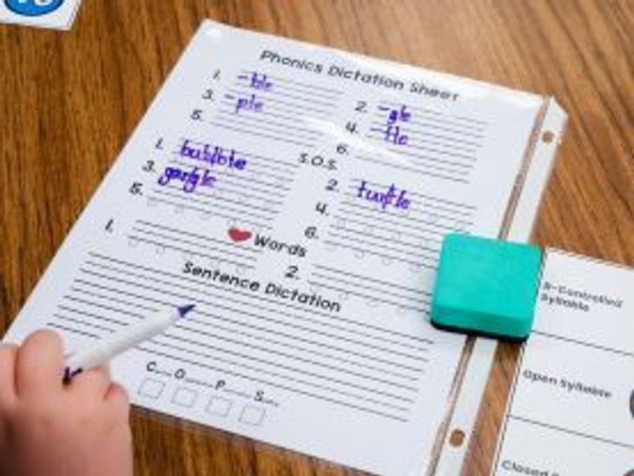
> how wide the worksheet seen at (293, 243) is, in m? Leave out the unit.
0.252
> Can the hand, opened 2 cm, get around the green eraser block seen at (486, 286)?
No
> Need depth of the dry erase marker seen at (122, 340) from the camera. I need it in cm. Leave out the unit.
74.5
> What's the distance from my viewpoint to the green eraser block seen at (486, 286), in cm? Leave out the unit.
80.1
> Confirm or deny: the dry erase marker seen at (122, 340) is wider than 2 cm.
No
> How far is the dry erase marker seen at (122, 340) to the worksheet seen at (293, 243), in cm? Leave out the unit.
13.6
